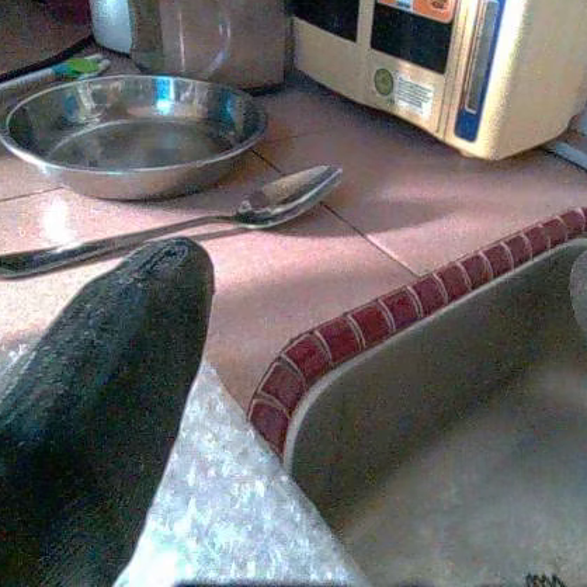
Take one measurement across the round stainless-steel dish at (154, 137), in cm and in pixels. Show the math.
Actual size ≈ 15.0 cm
Edge pixels: (0, 137), (260, 137)
Apparent size = 260 − 0 = 260 px
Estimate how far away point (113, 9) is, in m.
0.515
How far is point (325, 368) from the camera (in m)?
0.251
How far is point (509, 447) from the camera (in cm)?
38.7
